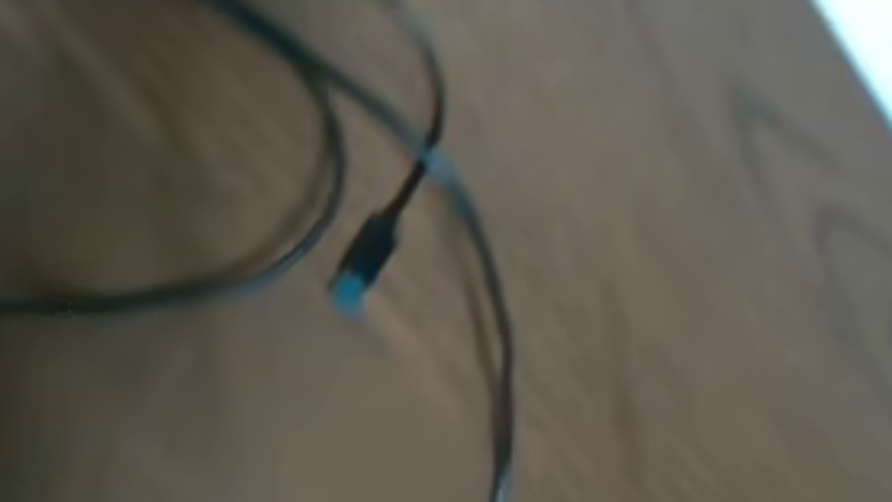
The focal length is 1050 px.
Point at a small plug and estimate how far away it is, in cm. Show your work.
Pixel: (375, 242)
Opposite edges: (338, 304), (392, 212)
Size in the image = sqrt((392 - 338)^2 + (304 - 212)^2) = 107 px
Real size ≈ 4.5 cm
Distance from the camera = focal length * real size / size in the image = 1050 * 4.5 / 107 = 44.2 cm
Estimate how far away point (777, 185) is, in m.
0.599
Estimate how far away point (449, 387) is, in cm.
45.5
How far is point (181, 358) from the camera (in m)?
0.381
